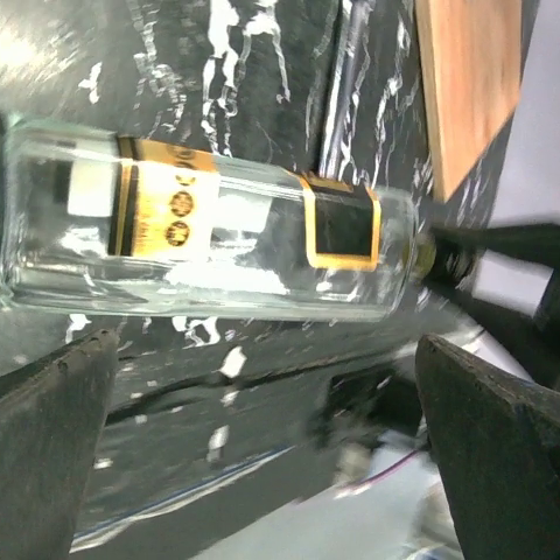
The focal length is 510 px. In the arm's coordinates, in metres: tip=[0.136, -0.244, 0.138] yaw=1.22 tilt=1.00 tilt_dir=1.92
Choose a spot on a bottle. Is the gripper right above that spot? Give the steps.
Bottle: pixel (107, 224)
Spot straight below the gripper: (52, 271)
Error right in the image ≈ -0.016 m (measured in the arm's xy plane; from this camera angle, the point appears right of the landing spot)
Error up in the image ≈ 0.032 m
Image right, in the arm's axes = (cos(yaw), sin(yaw)) = (cos(1.22), sin(1.22)) = (0.344, 0.939)
Image up, in the arm's axes = (-sin(yaw), cos(yaw)) = (-0.939, 0.344)
Move = error right * image right + error up * image up = -0.016 * (0.344, 0.939) + 0.032 * (-0.939, 0.344) = (-0.036, -0.004) m
Target = tip + move = (0.136, -0.244) + (-0.036, -0.004) = (0.100, -0.248) m
Distance to move = sqrt((-0.036)^2 + (-0.004)^2) = 0.036 m
Lined up (within 0.02 m)? 0.036 >= 0.02, so no
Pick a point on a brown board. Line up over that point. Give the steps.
Brown board: pixel (468, 28)
Spot straight below the gripper: (52, 271)
Error right in the image ≈ 0.398 m
Error up in the image ≈ 0.150 m
Image right, in the arm's axes = (cos(yaw), sin(yaw)) = (cos(1.22), sin(1.22)) = (0.344, 0.939)
Image up, in the arm's axes = (-sin(yaw), cos(yaw)) = (-0.939, 0.344)
Move = error right * image right + error up * image up = 0.398 * (0.344, 0.939) + 0.150 * (-0.939, 0.344) = (-0.004, 0.425) m
Target = tip + move = (0.136, -0.244) + (-0.004, 0.425) = (0.132, 0.181) m
Distance to move = sqrt((-0.004)^2 + 0.425^2) = 0.425 m
Lined up before the move (within 0.02 m)? 0.425 >= 0.02, so no
